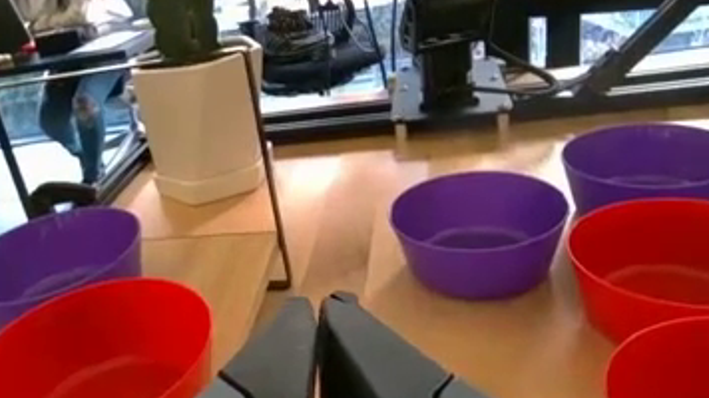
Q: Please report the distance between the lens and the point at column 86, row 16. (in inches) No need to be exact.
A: 91 inches
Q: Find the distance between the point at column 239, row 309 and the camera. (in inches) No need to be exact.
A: 15 inches
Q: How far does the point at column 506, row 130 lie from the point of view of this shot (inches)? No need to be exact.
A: 28 inches
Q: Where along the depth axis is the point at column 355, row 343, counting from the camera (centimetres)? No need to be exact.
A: 8 centimetres
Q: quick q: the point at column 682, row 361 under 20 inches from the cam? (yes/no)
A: yes
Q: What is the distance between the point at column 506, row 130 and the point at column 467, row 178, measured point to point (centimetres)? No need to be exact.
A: 21 centimetres
